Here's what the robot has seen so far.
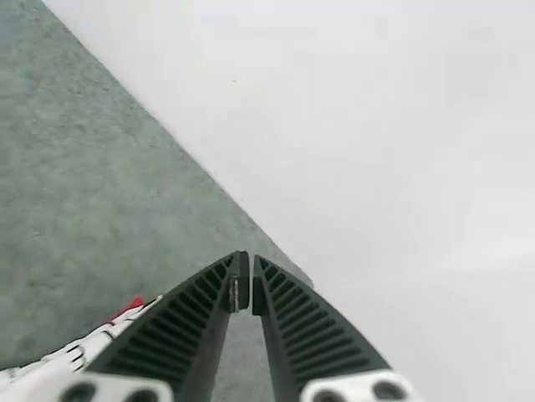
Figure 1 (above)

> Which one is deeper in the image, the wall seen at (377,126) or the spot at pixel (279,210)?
The spot at pixel (279,210)
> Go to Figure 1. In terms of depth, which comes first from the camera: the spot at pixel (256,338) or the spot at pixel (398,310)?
The spot at pixel (256,338)
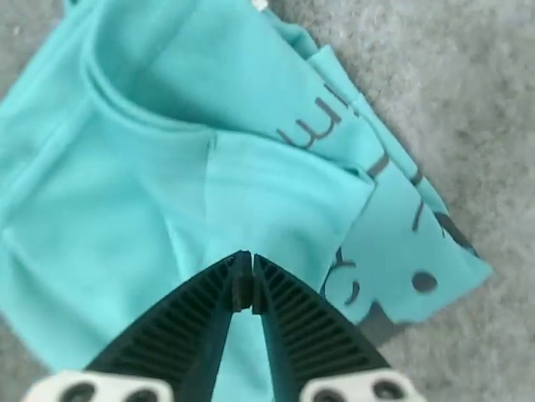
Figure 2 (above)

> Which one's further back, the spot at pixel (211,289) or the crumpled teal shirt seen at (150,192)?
The crumpled teal shirt seen at (150,192)
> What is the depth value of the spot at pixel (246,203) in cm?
14.1 cm
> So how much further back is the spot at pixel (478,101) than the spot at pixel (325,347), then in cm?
5.9 cm
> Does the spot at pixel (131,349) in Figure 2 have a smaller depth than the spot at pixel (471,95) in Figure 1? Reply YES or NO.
YES
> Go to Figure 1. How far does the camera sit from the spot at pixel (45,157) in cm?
37.8 cm
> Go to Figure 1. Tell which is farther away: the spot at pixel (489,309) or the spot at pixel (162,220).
The spot at pixel (489,309)
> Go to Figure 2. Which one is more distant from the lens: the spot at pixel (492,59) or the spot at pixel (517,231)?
The spot at pixel (517,231)
